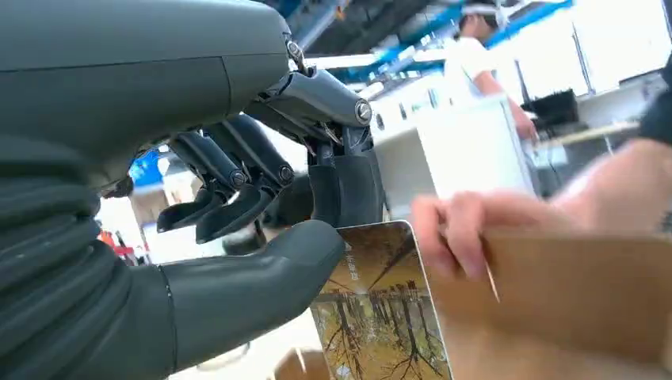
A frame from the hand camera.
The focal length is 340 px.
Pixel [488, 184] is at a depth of 21 in.
